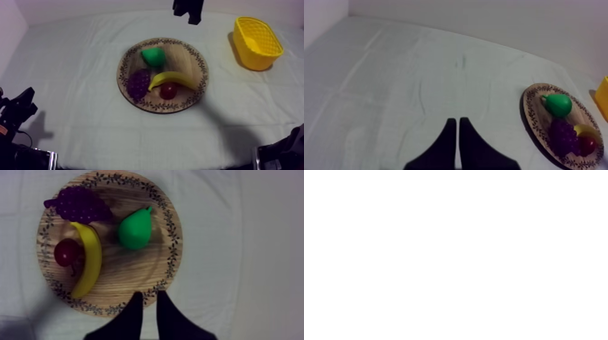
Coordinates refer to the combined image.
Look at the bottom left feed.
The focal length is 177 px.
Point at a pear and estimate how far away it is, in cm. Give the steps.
Pixel: (135, 231)
Endpoints: (134, 249), (135, 212)
Span in pixels = sqrt((135 - 134)**2 + (249 - 212)**2) = 37 px
Actual span ~ 7.2 cm
Depth = focal length * actual span / span in pixels = 177 * 7.2 / 37 = 34.4 cm
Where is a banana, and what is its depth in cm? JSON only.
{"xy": [88, 263], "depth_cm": 31.5}
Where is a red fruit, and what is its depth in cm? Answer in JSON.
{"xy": [67, 252], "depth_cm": 28.9}
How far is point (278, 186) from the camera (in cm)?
33.8
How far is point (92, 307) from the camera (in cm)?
34.7
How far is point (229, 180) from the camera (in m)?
0.438
